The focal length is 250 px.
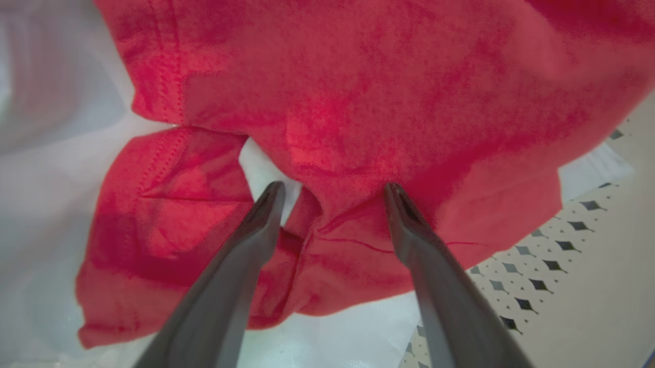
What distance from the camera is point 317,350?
0.465 ft

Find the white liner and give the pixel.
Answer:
(40,230)

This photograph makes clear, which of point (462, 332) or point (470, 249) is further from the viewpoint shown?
point (470, 249)

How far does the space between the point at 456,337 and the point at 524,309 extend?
0.091 meters

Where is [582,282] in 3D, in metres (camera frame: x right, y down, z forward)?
(0.119, 0.042, 0.109)

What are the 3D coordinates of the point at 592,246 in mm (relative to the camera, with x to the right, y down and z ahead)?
(127, 26, 113)

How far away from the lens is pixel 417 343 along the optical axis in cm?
14.0

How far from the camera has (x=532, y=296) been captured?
0.392 feet

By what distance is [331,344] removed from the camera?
5.60 inches

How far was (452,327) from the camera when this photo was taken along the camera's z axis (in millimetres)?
62

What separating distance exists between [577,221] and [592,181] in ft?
0.074

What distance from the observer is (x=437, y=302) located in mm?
68

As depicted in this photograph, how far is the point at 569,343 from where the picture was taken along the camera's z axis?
10.3 centimetres

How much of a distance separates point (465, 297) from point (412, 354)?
0.099 metres

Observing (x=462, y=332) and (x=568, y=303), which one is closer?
(x=462, y=332)

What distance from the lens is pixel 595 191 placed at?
4.73 inches

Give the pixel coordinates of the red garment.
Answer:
(358, 102)
